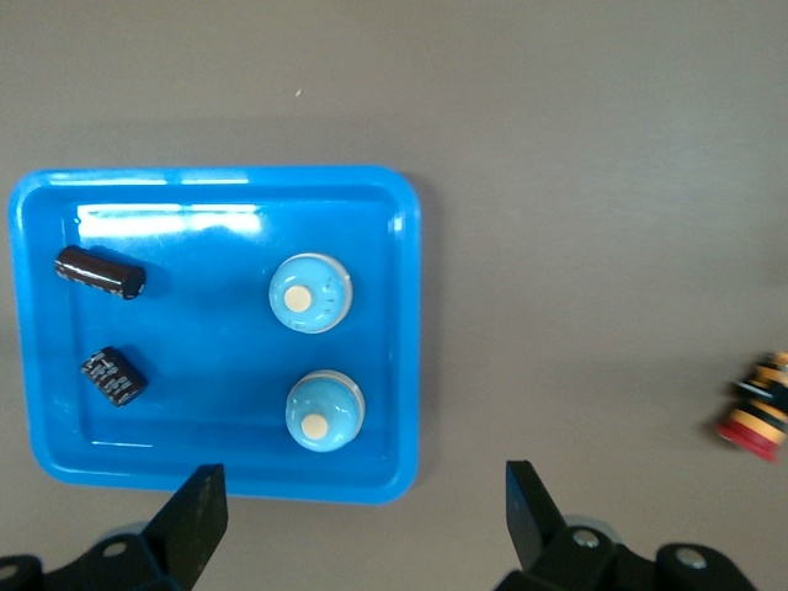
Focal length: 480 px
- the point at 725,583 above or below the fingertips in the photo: Below.
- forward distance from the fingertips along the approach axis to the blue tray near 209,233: 0.24 m.
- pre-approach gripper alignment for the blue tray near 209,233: Left: 0.14 m, up: 0.09 m.
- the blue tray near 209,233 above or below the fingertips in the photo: Above.
